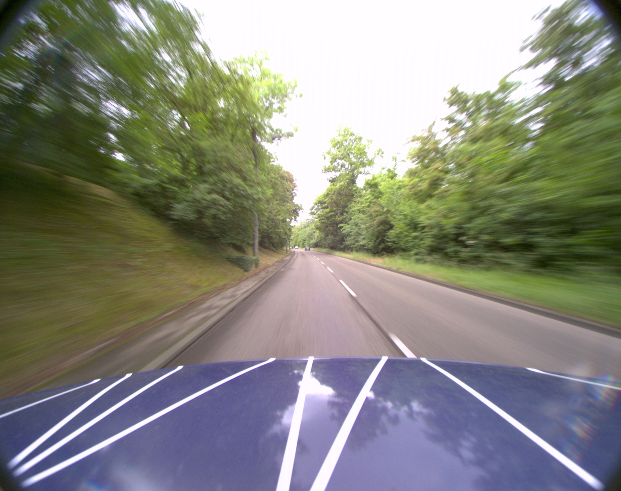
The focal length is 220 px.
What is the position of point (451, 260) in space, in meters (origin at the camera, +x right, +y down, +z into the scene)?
(6.87, 0.61, 10.71)

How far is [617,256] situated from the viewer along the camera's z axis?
518 centimetres

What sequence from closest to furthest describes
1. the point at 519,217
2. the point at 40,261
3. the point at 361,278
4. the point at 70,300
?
the point at 70,300
the point at 40,261
the point at 519,217
the point at 361,278

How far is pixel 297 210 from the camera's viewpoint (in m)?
52.8

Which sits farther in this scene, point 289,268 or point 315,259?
point 315,259

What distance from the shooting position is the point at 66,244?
5.16 m

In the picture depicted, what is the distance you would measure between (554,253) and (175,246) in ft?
41.3

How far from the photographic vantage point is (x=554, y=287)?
18.3 ft

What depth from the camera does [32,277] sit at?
3911 mm

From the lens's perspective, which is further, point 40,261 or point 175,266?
point 175,266

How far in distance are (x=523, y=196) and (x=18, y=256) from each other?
489 inches

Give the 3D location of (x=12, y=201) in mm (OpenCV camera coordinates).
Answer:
(-7352, -1132, 5353)

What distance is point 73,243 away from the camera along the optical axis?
211 inches

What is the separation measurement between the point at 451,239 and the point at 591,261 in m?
4.22

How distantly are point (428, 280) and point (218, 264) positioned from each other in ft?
31.6

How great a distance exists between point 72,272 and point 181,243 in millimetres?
5464

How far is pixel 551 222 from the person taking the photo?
18.8ft

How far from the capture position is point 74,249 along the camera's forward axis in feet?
16.8

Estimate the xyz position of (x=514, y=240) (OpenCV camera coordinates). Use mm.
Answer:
(6302, -224, 6772)

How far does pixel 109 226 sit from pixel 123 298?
411 centimetres

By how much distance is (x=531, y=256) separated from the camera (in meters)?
6.84

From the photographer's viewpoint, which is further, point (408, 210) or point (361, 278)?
point (408, 210)

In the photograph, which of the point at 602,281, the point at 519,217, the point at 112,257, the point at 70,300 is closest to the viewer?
the point at 70,300
